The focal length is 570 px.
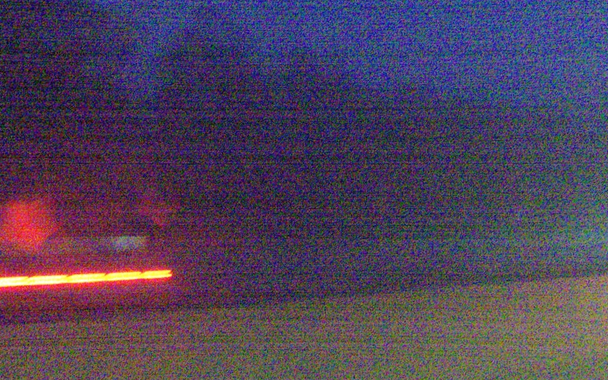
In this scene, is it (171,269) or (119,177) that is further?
(119,177)

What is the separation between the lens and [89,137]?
34.8 metres

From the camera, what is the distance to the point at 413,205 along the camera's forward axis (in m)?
45.8

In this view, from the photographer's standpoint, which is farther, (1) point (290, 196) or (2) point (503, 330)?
(1) point (290, 196)

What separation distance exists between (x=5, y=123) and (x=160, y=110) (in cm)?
2622

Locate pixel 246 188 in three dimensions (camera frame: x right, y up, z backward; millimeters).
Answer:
(-3945, 123, -39158)

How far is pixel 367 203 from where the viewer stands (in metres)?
43.5

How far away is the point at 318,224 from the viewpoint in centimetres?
3988

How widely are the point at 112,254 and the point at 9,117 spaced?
12374 millimetres

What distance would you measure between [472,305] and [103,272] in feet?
14.4

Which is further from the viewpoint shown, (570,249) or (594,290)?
(570,249)

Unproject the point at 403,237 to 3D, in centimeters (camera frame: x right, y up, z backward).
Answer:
(722, -332, -4150)

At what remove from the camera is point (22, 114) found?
113 feet

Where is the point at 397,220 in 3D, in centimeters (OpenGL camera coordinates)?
(715, -223, -4386)

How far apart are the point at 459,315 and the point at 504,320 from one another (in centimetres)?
42

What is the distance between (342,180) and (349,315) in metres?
39.5

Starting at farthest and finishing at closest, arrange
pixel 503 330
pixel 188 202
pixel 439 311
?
1. pixel 188 202
2. pixel 503 330
3. pixel 439 311

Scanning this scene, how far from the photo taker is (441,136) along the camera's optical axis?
53173 mm

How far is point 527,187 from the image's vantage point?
175 ft

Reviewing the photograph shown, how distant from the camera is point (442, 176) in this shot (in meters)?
48.0

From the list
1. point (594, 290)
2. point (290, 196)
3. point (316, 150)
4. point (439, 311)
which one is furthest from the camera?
point (316, 150)

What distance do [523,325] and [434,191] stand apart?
44443mm

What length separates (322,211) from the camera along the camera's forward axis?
40583mm
